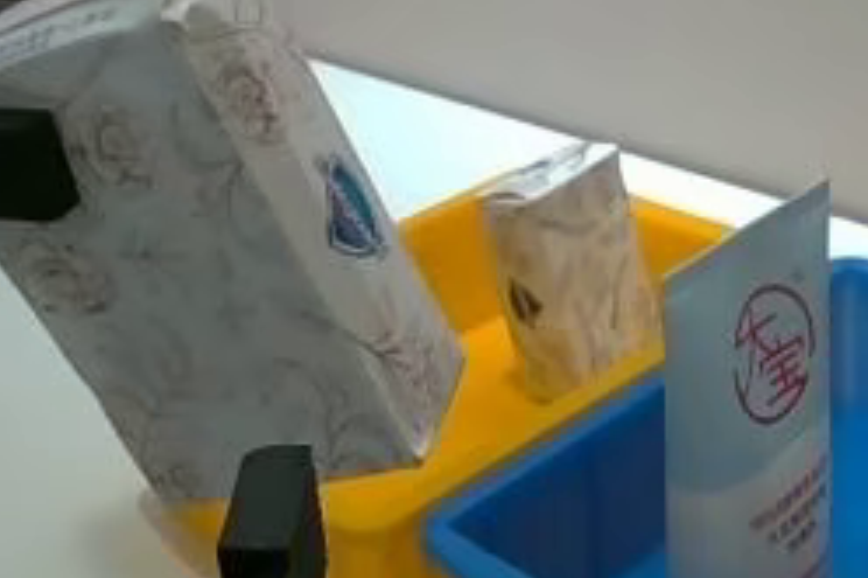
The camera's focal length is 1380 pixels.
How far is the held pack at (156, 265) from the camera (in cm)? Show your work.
Physical span ~ 6.9 cm
Edge pixels: (44, 327), (358, 156)
Apparent span = sqrt((358 - 44)**2 + (327 - 156)**2) = 358 px
Depth = focal length * physical span / apparent span = 1380 * 6.9 / 358 = 26.6 cm
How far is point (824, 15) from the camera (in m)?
0.682
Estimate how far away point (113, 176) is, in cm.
24.7
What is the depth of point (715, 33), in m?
0.742
